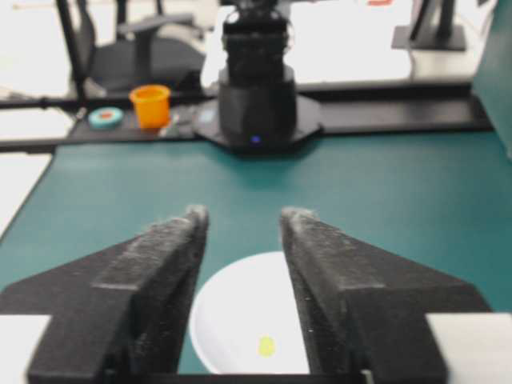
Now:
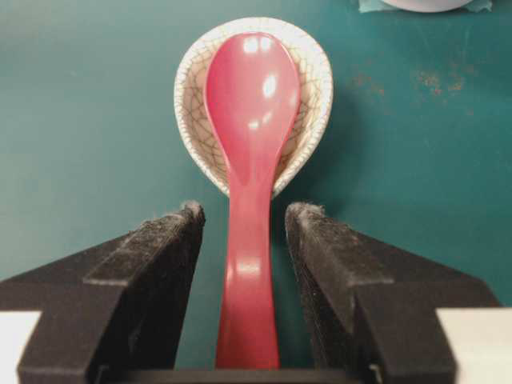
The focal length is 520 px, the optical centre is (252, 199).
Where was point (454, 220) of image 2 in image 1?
out of view
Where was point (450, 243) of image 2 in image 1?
out of view
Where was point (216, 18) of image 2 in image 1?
out of view
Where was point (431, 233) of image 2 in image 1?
out of view
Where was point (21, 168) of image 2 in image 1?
out of view
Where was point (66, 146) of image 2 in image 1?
out of view
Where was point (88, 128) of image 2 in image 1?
out of view
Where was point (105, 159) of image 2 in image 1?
out of view
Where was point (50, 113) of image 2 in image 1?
out of view
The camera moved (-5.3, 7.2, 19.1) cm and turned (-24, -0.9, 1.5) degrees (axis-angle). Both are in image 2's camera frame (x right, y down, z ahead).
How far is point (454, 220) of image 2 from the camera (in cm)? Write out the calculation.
In image 1: out of view, so can't triangulate
Estimated depth ~ 20.0 cm
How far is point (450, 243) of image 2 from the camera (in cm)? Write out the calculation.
In image 1: out of view, so can't triangulate
Estimated depth ~ 19.4 cm
